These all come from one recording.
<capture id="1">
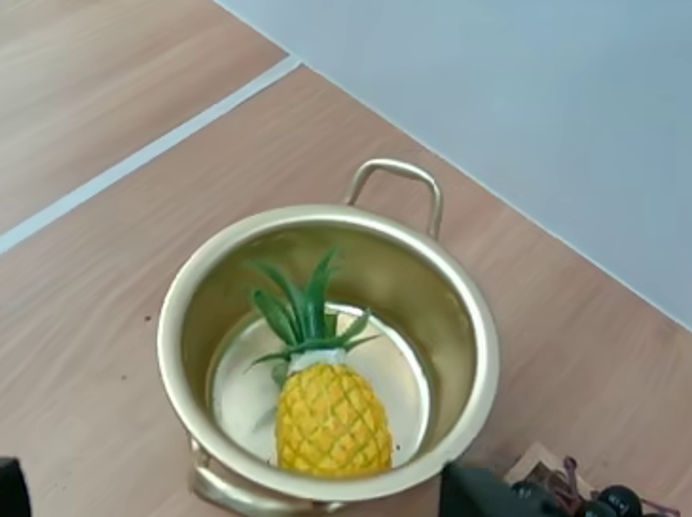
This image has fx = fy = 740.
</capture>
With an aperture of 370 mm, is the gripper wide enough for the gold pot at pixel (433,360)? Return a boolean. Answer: true
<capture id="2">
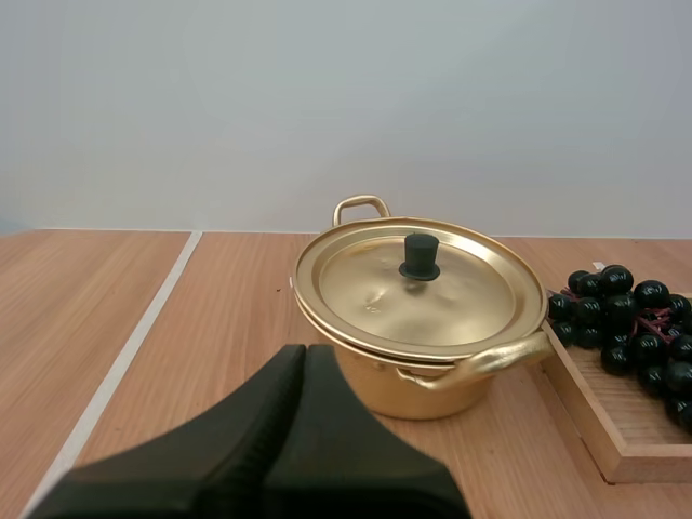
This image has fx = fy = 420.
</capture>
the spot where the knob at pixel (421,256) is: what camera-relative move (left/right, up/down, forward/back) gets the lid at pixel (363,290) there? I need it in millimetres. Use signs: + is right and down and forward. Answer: [37, -22, 0]
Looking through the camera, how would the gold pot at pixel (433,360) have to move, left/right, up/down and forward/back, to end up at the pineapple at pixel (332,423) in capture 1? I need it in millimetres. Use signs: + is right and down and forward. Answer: [-57, 23, -67]
